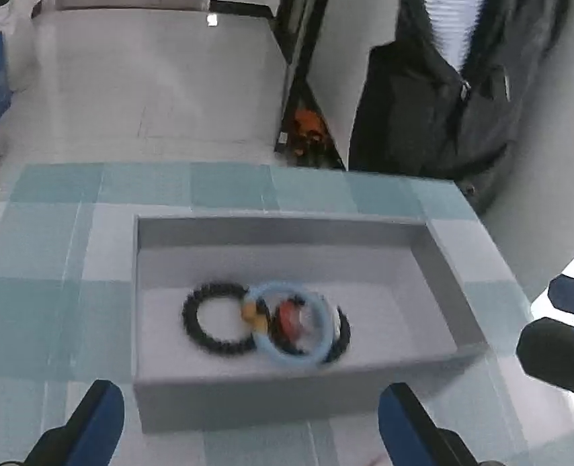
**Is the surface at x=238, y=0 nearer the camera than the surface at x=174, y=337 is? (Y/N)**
N

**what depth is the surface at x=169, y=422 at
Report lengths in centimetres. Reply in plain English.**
It's 18 centimeters away.

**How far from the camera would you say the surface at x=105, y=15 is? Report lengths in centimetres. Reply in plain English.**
Around 186 centimeters.

